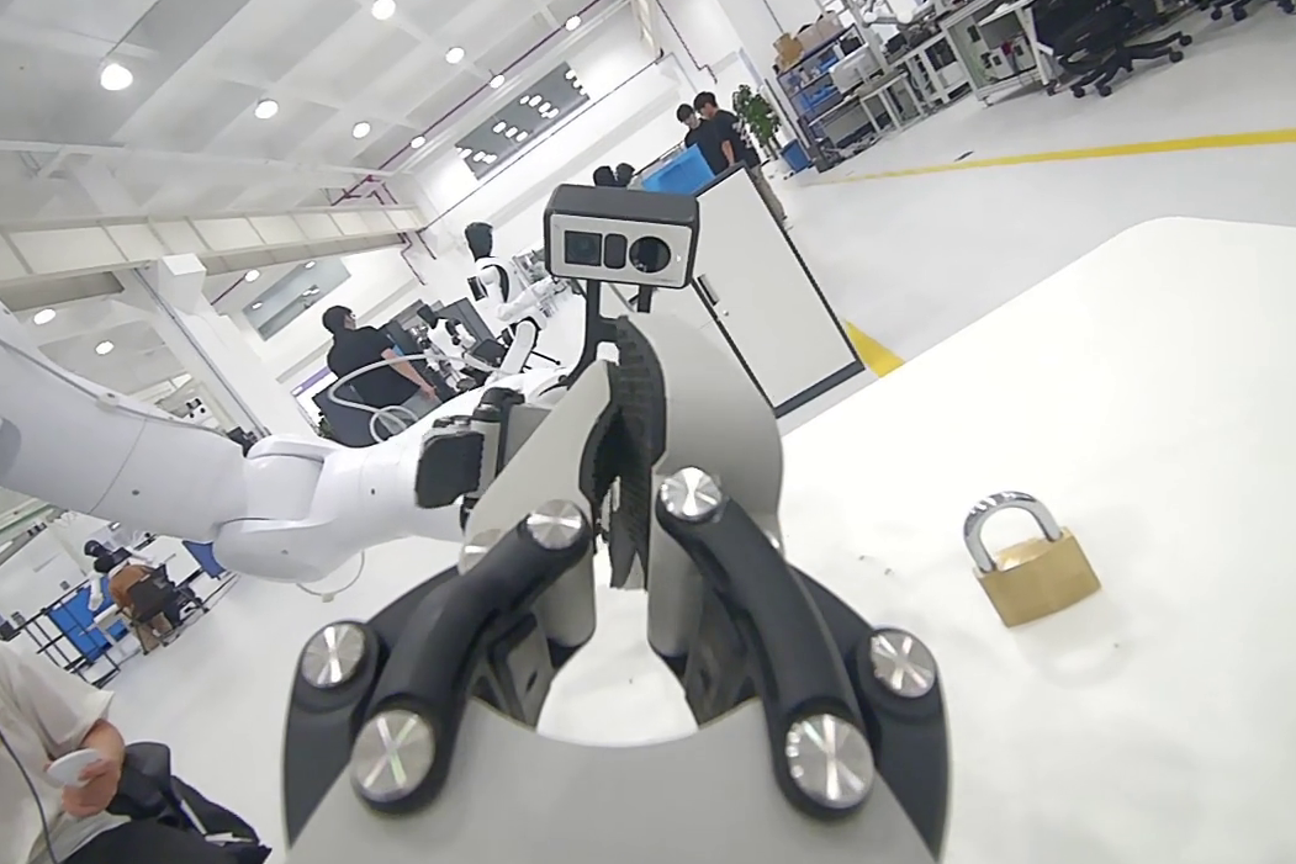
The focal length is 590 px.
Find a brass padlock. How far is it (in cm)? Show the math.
Location: (1033, 577)
Edge pixels: (978, 579), (1067, 530)
Size in the image = √((1067 - 978)² + (579 - 530)²) = 102 px
True size ≈ 4.3 cm
Depth = focal length × true size / size in the image = 590 × 4.3 / 102 = 24.9 cm
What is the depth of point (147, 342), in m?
5.414
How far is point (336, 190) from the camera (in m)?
6.554
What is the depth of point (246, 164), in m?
5.631
